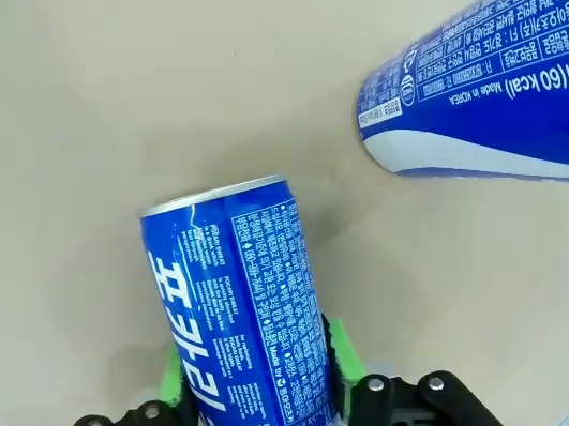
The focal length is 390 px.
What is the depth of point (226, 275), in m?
0.11
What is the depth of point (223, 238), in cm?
10.5
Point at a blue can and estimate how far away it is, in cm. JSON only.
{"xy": [226, 250], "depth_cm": 10.5}
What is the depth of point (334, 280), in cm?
16.3
